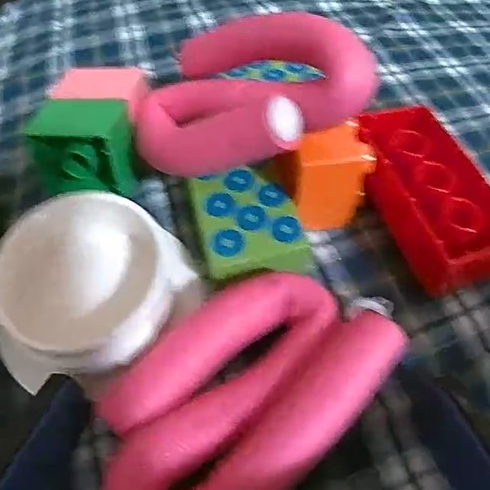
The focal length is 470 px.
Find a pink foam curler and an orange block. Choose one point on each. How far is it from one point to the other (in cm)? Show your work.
Pink foam curler: at (270, 422), depth ≈ 9.6 cm
Orange block: at (324, 175), depth ≈ 13.2 cm
Difference in the image plane ≈ 6.0 cm
Depth difference = 13.2 - 9.6 = 3.6 cm
Distance = √(difference in the image plane² + depth difference²) = √(6.0² + 3.6²) = 7.0 cm
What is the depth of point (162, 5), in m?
0.25
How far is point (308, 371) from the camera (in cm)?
10.2
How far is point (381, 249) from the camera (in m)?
0.15
